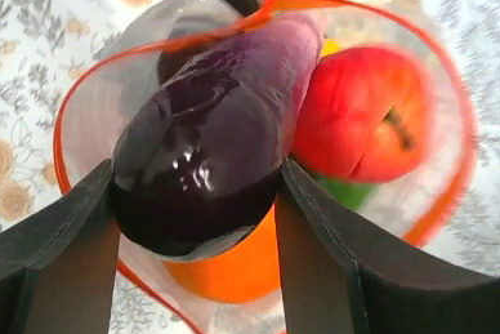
Ignore everything else; how wide is the purple eggplant? Write numbers in words.
Four centimetres
Need to know the nearer one: the fake food or the purple eggplant.
The purple eggplant
